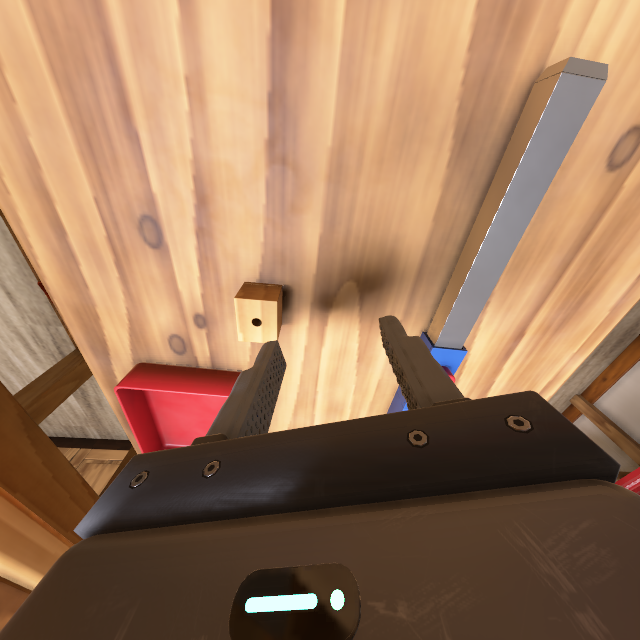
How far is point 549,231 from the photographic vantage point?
0.183 m

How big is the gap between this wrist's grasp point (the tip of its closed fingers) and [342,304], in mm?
70

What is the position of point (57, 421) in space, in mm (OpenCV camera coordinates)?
(-1609, 622, 1473)

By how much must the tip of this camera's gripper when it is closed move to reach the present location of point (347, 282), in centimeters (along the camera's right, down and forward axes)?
(1.7, -4.6, 5.2)

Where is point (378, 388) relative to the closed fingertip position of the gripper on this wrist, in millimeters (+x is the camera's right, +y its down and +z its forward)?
(60, 64, 121)

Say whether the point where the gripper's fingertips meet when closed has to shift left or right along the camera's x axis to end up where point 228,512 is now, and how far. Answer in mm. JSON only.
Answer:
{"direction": "left", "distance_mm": 25}

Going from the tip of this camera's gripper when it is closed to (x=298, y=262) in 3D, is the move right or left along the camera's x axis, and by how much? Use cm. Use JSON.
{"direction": "left", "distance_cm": 2.4}

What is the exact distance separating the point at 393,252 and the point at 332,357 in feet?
0.386

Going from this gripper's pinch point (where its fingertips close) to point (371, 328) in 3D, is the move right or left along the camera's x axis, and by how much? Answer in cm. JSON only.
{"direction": "right", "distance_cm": 4.3}

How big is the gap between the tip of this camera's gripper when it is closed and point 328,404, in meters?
0.161

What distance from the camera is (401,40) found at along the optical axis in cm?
12.9

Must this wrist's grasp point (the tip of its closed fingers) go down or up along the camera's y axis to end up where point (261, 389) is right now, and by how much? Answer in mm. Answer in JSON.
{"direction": "down", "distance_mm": 19}

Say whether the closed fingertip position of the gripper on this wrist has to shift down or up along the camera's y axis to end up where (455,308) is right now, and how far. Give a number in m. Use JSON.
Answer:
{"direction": "up", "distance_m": 0.023}

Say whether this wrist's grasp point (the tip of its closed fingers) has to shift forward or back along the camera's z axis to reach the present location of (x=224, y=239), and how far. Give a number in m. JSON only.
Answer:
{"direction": "forward", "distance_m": 0.032}

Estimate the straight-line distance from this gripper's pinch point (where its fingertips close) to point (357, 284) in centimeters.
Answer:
7.4

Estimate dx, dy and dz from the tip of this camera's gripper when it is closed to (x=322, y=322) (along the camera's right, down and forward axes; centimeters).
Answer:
(-0.4, -1.2, 7.3)

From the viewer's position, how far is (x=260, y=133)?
0.150 meters

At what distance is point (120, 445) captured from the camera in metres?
1.549

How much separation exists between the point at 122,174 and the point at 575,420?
2147 millimetres

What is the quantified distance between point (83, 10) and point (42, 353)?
1675 millimetres
